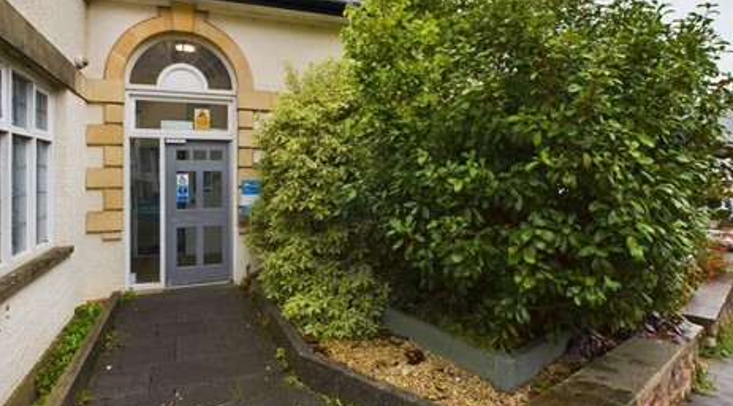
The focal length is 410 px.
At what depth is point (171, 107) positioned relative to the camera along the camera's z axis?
19.6 ft

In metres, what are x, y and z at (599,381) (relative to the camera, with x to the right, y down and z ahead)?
(1.55, 1.19, 3.04)

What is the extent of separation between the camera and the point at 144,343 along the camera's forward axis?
4356mm

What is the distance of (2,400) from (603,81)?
4.74m

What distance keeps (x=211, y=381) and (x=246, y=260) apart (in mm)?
2837

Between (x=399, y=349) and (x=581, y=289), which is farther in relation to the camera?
(x=399, y=349)

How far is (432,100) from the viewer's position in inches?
136

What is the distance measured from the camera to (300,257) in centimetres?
456

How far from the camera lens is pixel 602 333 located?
13.7ft

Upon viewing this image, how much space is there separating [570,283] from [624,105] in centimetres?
136

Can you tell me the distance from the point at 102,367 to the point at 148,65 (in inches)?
165

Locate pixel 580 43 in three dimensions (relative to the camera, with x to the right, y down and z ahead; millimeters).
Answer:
(1486, -1135, 2991)

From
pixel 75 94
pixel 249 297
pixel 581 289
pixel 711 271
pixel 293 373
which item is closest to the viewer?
pixel 581 289

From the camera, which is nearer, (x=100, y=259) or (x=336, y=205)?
(x=336, y=205)

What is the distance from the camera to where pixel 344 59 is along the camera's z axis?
4990mm

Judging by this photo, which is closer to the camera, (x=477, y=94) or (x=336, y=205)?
(x=477, y=94)

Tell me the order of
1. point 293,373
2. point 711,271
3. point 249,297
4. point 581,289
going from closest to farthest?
point 581,289 → point 293,373 → point 249,297 → point 711,271

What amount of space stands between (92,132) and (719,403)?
7588 mm

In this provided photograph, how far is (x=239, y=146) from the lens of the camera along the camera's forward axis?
20.5ft

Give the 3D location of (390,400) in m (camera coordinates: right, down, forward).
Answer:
(0.15, 1.42, 3.13)

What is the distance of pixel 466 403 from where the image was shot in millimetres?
3284

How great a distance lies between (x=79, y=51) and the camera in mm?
4895

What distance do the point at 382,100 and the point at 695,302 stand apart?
515 centimetres
